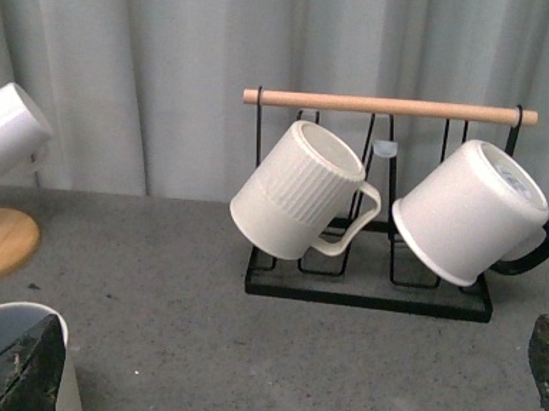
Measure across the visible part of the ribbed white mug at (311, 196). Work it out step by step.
Actual size ≈ 11.4 cm
Opposite edges: (267, 253), (350, 149)
Size in pixels = √((350 - 267)² + (253 - 149)²) = 133 px
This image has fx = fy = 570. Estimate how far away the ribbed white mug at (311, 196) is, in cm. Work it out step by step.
Distance from the camera = focal length × actual size / size in pixels = 570 × 11.4 / 133 = 48.9 cm
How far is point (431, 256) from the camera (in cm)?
45.4
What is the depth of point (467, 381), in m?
0.45
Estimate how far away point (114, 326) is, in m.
0.50
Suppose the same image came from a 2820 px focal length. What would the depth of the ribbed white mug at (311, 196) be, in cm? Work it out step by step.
Distance from the camera = focal length × actual size / size in pixels = 2820 × 11.4 / 133 = 241.7 cm
